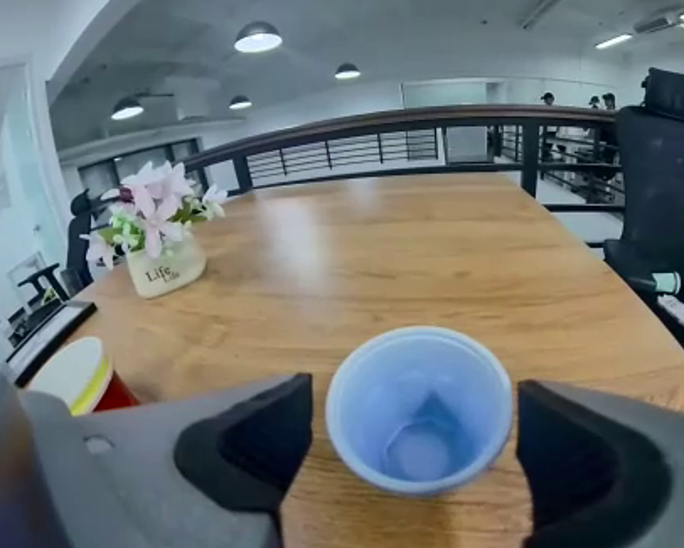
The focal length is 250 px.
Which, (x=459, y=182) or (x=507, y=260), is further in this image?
(x=459, y=182)

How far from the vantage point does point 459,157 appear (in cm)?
511.9

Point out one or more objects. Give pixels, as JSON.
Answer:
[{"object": "blue cup", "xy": [422, 410]}]

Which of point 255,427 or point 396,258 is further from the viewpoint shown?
point 396,258

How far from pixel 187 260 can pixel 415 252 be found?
1.166ft

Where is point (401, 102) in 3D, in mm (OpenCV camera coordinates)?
(1167, -3849, 4882)

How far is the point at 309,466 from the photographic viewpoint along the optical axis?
0.15m

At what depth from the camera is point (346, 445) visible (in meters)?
0.08

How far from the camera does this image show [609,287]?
0.619 feet

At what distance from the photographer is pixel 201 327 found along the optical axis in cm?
30.4

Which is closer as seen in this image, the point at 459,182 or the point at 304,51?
the point at 459,182

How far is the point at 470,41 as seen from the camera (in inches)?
135.38

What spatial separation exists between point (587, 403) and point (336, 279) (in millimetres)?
303

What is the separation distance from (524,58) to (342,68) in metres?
3.83

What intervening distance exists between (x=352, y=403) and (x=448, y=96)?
635.3 cm

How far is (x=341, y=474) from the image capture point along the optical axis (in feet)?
0.46

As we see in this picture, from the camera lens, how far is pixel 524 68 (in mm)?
3391

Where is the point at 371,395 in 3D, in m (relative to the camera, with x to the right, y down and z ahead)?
(0.010, 0.050, 0.101)
